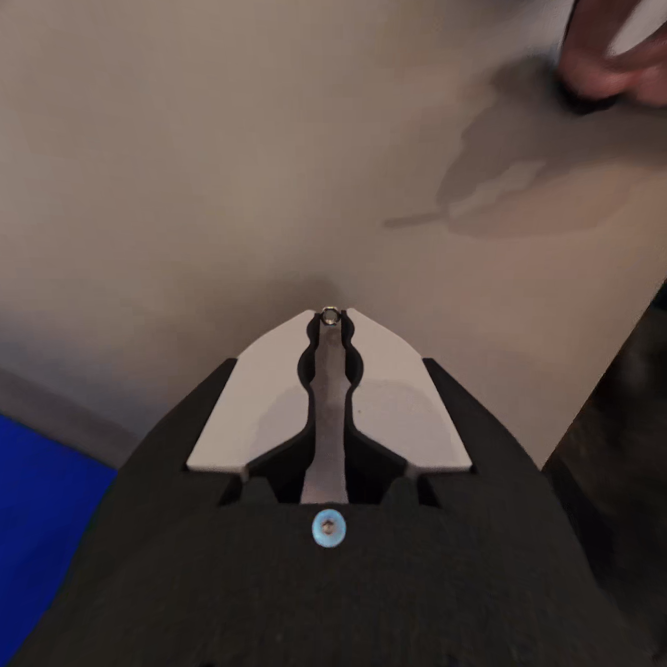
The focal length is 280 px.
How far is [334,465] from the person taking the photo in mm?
186

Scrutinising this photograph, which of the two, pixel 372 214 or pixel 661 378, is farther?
pixel 661 378

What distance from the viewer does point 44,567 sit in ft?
0.37

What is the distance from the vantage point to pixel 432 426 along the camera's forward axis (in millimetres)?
71

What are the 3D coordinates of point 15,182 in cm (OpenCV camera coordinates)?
(-17.3, -8.2, 15.2)

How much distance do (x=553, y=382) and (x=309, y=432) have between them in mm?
204

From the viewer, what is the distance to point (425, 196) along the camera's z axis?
177mm

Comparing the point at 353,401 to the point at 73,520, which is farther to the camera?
the point at 73,520

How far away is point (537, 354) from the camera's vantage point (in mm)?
194

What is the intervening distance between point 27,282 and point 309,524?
0.21 meters

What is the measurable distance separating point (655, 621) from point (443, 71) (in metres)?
0.38

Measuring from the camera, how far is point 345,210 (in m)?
0.17

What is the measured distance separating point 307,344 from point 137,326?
0.12 m

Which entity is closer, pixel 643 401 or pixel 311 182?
pixel 311 182

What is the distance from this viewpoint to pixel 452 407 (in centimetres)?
7.7

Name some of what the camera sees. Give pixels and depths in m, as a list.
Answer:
- small hex nut (329,316): 0.147 m
- grey table (216,180): 0.163 m

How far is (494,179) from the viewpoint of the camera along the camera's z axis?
18.1 cm

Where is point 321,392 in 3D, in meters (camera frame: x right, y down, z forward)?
(-0.008, 0.038, 0.181)
